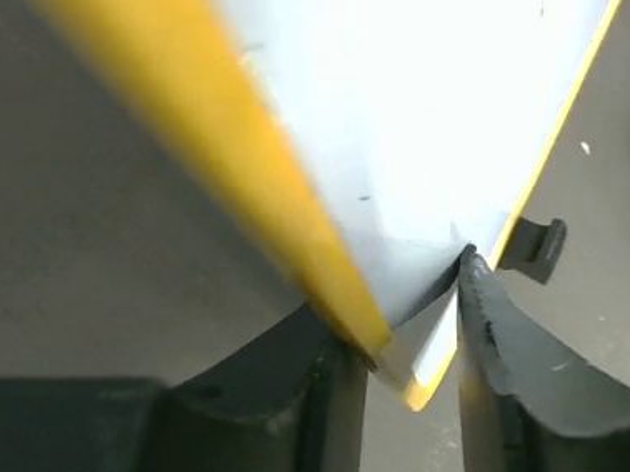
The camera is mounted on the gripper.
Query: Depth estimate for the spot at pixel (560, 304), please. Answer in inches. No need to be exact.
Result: around 9in
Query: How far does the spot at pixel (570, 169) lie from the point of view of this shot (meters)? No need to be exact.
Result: around 0.23m
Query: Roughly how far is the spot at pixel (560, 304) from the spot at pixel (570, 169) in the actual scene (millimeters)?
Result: around 50mm
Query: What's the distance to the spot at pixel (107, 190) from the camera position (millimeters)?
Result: around 154mm
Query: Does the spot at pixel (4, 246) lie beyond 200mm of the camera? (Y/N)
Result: N
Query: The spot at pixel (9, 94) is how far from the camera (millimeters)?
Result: around 143mm
